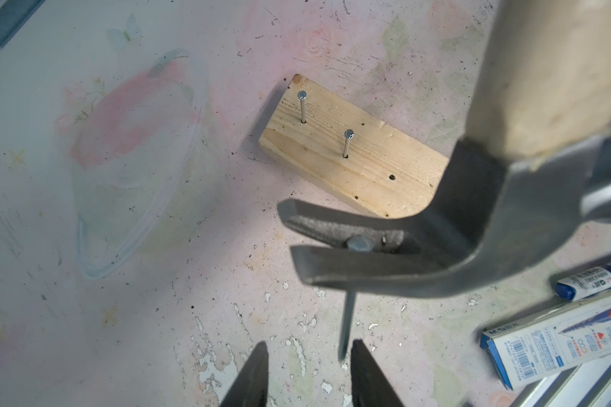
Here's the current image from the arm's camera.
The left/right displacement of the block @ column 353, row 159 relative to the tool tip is 4.2 centimeters right.
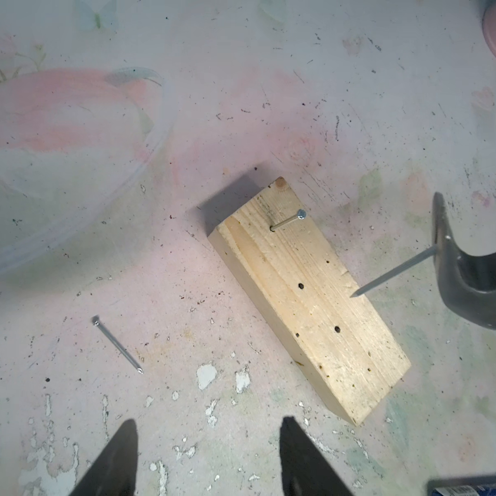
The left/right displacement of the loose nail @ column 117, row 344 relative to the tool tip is 7.9 centimeters left.
